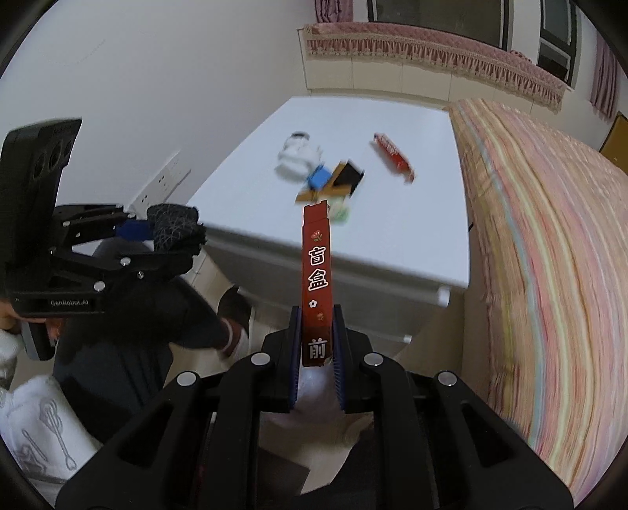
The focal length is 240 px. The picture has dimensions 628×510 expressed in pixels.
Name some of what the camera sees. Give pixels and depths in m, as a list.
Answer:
- red box (316, 275): 0.126 m

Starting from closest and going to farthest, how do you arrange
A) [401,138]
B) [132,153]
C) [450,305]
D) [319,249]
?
1. [319,249]
2. [401,138]
3. [132,153]
4. [450,305]

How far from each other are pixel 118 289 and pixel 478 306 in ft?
1.779

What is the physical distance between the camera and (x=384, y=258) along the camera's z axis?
21.1 cm

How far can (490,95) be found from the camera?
3.375 feet

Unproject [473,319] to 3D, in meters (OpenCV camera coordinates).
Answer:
(0.352, 0.143, 0.435)

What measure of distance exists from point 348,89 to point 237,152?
153.1cm

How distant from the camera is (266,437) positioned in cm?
50.1

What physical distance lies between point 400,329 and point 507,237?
267mm

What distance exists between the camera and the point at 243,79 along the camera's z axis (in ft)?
2.712

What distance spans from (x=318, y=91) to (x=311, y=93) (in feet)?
0.196

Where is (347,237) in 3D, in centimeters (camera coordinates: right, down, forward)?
(3.3, -1.7, 23.0)

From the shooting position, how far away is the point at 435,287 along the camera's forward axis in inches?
9.07

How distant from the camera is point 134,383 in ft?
0.712

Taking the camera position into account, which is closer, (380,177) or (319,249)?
(319,249)

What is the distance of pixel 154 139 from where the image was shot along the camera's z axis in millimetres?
532

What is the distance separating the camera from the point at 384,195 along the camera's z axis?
0.255m

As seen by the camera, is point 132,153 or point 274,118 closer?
point 274,118
